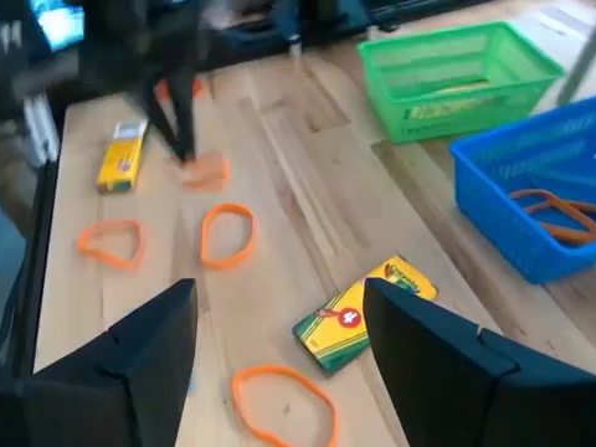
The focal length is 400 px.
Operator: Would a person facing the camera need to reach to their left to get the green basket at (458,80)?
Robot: yes
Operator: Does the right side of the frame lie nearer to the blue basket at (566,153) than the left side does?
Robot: yes
